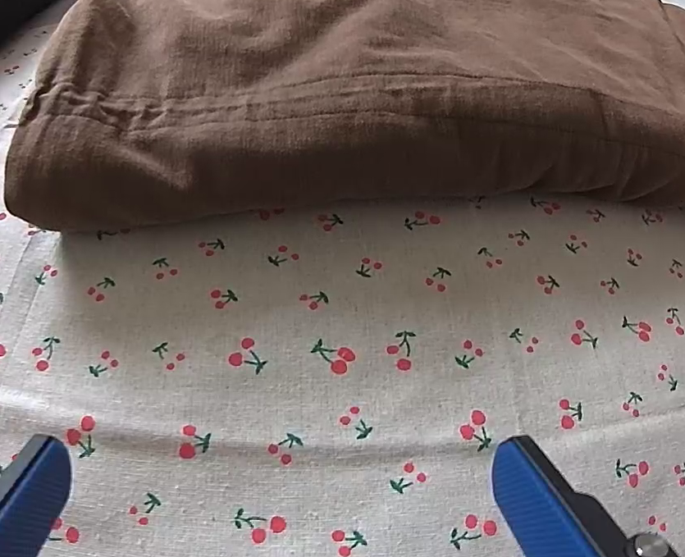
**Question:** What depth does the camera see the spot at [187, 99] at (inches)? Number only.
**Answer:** 9.0

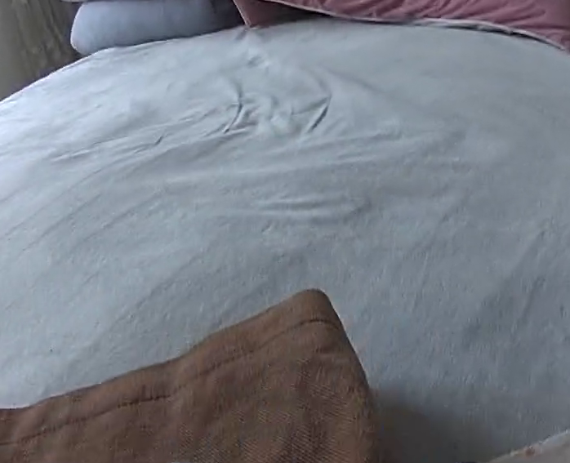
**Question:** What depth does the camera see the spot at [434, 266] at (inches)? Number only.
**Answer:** 10.1

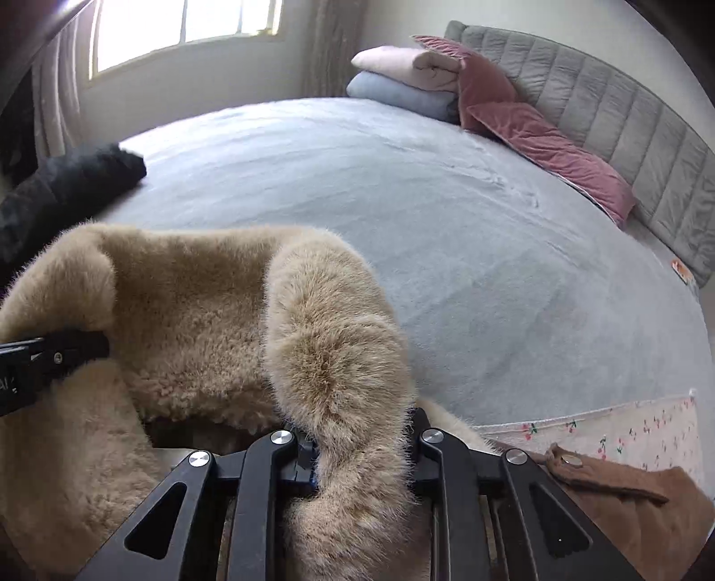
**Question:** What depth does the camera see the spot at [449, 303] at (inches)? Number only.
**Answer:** 8.0

